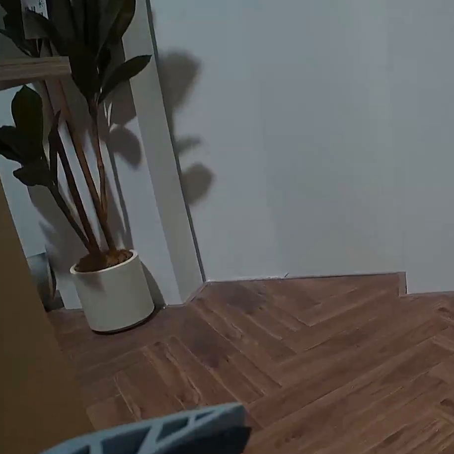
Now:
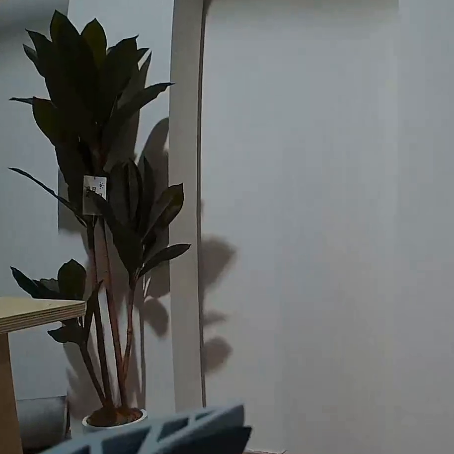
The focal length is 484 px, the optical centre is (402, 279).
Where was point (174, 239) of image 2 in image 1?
[130, 53]
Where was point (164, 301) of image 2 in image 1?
[131, 127]
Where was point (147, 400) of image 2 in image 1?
[135, 240]
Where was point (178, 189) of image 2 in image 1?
out of view
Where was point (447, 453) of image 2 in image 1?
out of view
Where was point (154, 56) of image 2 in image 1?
out of view
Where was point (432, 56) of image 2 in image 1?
out of view
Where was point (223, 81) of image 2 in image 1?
out of view
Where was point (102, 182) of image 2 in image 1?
out of view
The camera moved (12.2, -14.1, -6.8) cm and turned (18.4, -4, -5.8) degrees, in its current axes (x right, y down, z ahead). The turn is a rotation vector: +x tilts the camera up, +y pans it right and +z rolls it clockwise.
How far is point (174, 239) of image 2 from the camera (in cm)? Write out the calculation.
Match in image 1: (130, 53)
Lens distortion: too large to triangulate
Depth by eye ~ 169.0 cm
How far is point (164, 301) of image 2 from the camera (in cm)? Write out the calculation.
Match in image 1: (131, 127)
Lens distortion: too large to triangulate
Depth by eye ~ 166.2 cm
